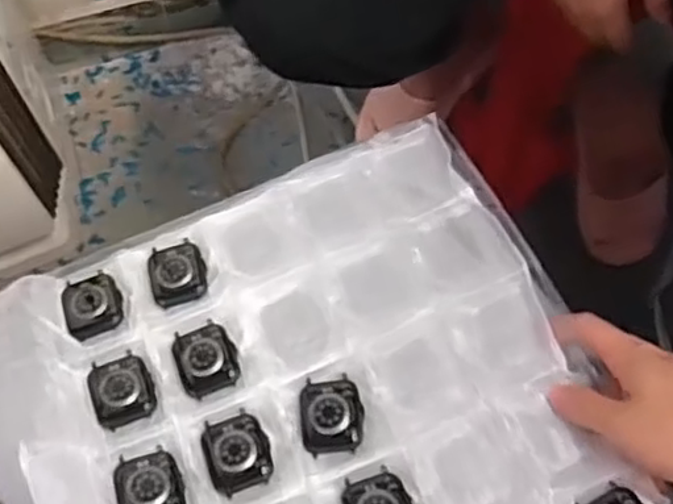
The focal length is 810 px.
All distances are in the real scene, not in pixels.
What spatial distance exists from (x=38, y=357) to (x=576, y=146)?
68.2cm

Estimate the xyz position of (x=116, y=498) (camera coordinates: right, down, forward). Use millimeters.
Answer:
(-125, 140, 463)

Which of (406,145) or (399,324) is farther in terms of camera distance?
(406,145)

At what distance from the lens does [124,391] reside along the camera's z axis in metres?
0.496

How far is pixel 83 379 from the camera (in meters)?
0.503

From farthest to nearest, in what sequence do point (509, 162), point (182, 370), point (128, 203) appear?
point (128, 203), point (509, 162), point (182, 370)

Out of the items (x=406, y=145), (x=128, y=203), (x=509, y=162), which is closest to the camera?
(x=406, y=145)

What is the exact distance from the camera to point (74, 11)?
43.01 inches

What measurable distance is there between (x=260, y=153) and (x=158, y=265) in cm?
60.1

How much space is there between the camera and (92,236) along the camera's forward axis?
107.5 centimetres

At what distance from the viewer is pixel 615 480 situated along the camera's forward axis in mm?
448

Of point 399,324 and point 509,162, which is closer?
point 399,324

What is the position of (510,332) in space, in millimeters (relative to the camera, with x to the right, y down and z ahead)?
(106, 49, 500)

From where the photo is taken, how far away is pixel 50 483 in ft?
1.488

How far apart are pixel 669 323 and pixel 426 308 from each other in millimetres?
667

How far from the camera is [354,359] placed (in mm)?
504

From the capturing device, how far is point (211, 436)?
48.8cm

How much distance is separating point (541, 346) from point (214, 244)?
0.222 meters

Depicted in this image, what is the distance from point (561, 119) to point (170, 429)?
633mm

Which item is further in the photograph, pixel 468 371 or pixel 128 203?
pixel 128 203

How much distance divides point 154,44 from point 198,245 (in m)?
0.733

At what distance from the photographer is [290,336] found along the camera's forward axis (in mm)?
516

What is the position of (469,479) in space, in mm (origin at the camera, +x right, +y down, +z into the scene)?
(76, 131, 471)
